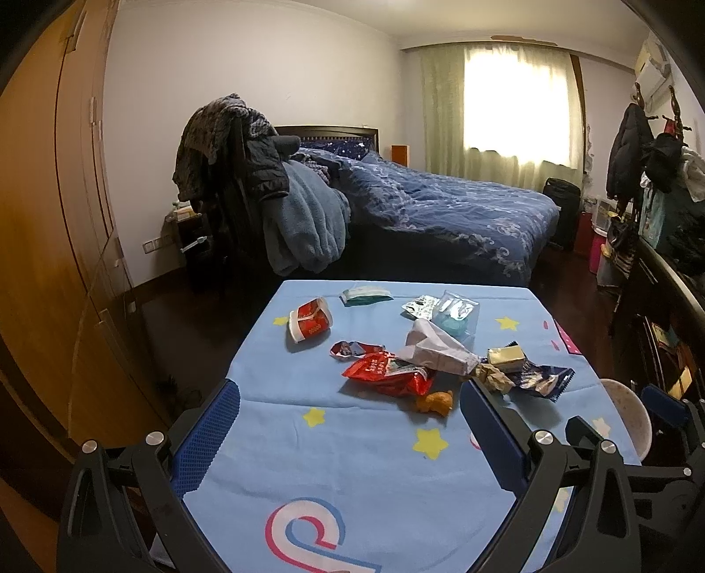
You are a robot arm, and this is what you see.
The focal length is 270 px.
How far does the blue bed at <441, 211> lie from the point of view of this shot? 85.3 centimetres
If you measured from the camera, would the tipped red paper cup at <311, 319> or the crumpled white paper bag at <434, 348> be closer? The crumpled white paper bag
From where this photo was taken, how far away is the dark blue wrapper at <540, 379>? 26.8 centimetres
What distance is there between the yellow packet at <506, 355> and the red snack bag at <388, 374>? 16.8 centimetres
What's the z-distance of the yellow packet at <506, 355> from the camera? 31.8 centimetres
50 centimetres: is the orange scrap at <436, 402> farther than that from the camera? Nope
